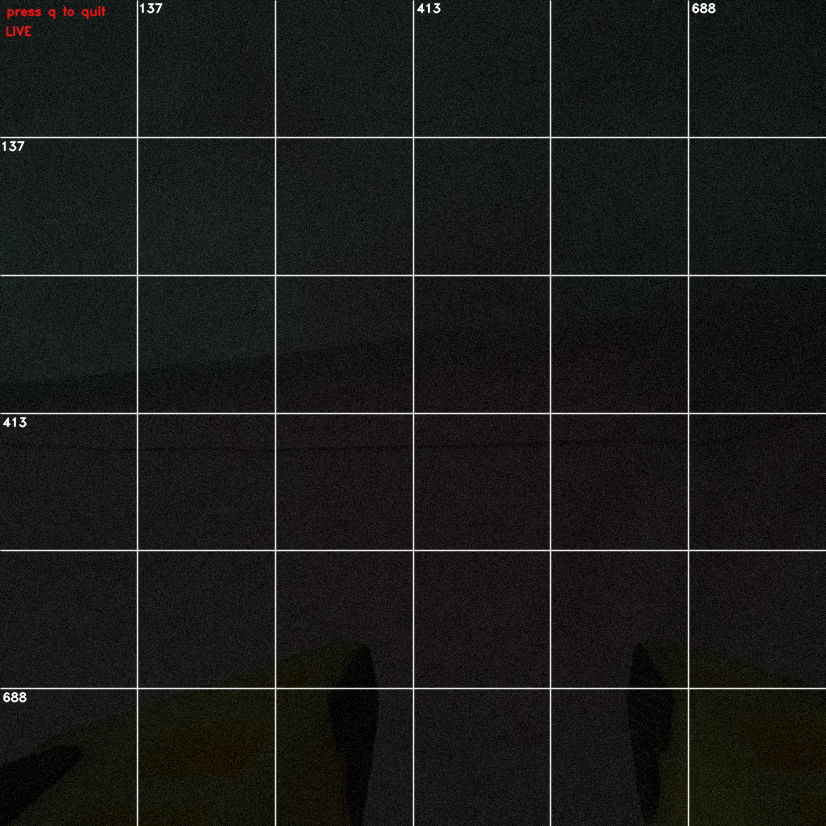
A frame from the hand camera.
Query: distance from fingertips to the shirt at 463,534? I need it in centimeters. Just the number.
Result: 6.2
